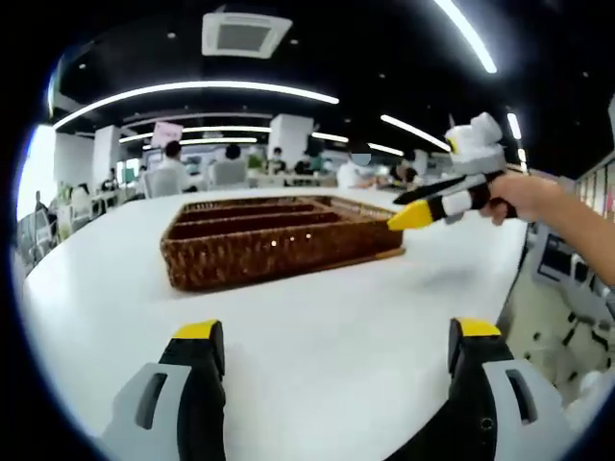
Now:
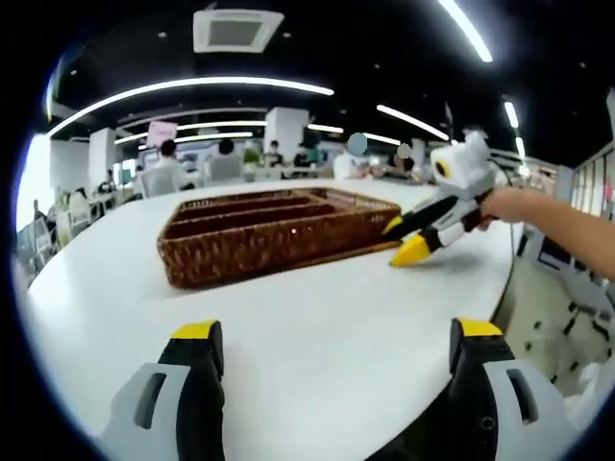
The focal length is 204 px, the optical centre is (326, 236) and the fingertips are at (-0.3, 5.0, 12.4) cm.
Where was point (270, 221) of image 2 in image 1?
[277, 226]
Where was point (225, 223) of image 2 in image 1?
[230, 226]
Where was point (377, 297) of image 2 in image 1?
[381, 305]
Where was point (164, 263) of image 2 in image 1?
[167, 264]
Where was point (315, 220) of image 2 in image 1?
[322, 227]
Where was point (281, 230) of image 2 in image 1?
[287, 236]
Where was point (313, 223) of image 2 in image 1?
[320, 230]
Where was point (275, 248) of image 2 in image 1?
[280, 254]
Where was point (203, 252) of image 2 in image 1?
[207, 254]
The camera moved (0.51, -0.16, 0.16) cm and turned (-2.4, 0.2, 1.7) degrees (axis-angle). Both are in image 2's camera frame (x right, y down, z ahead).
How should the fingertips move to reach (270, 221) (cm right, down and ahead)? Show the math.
Same point in image 1: (277, 226)
Lens distortion: small
With the camera's turn undone = (277, 226) rotated by (2.4, -0.2, -1.7) degrees = (276, 219)
Disparity in x = 276 - 270 = 6 px, too small to triangulate
Depth ~ 28.6 cm
Right of the camera ~ -8.1 cm
Down from the camera ~ -2.2 cm
Offset = (right, down, depth) - fingertips = (-8.1, -2.2, 28.6) - (-0.3, 5.0, 12.4) = (-7.8, -7.2, 16.2) cm
Between the fingers? no
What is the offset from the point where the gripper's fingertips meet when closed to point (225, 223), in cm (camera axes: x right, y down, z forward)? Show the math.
Same point in image 1: (230, 226)
Lens distortion: small
With the camera's turn undone = (230, 226) rotated by (2.4, -0.2, -1.7) degrees = (228, 220)
Disparity in x = 228 - 225 = 3 px, too small to triangulate
Depth ~ 24.9 cm
Right of the camera ~ -13.6 cm
Down from the camera ~ -1.8 cm
Offset = (right, down, depth) - fingertips = (-13.6, -1.8, 24.9) - (-0.3, 5.0, 12.4) = (-13.3, -6.8, 12.5) cm
Between the fingers? no
